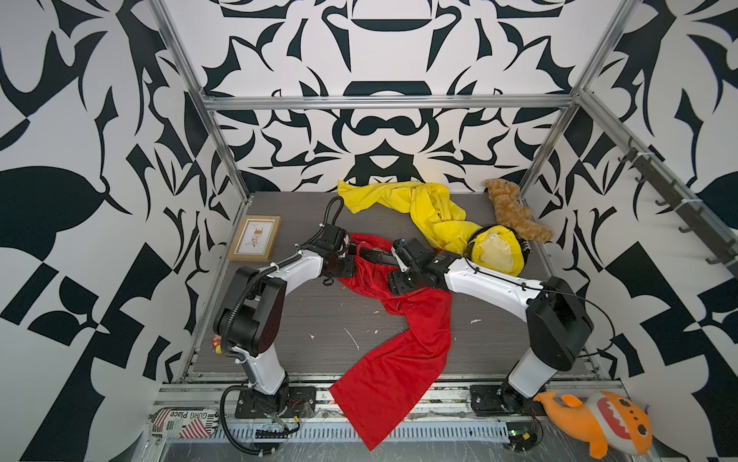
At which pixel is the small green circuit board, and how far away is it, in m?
(522, 436), 0.718 m
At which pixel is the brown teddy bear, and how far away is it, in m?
(510, 211), 1.069 m
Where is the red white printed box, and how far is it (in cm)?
(168, 423), 69.7 cm
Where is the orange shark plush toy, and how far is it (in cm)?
(607, 420), 65.8 cm
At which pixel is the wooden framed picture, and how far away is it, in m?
(256, 237), 1.066 m
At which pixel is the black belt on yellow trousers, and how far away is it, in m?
(525, 248), 1.027 m
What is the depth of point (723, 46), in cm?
55.7
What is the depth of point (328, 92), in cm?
93.5
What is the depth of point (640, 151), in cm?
69.6
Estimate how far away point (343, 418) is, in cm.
73.1
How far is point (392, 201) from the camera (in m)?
1.14
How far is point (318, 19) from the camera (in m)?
0.78
